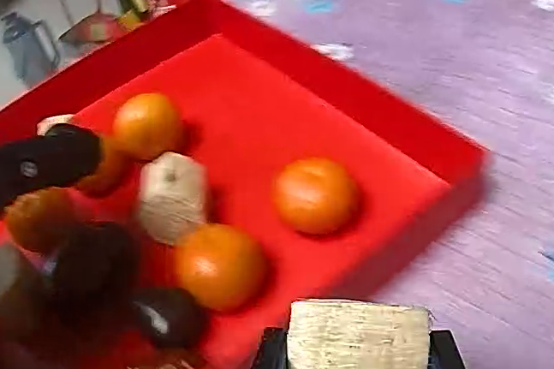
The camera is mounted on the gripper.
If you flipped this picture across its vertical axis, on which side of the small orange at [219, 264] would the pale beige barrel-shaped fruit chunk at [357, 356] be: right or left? Left
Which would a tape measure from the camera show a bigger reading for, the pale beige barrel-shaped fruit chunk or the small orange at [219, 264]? The small orange
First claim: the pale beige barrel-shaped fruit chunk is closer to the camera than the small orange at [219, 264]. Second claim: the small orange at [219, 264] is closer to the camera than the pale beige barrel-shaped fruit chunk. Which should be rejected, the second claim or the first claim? The second claim
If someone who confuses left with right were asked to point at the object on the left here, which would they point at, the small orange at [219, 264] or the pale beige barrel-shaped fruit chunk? The pale beige barrel-shaped fruit chunk
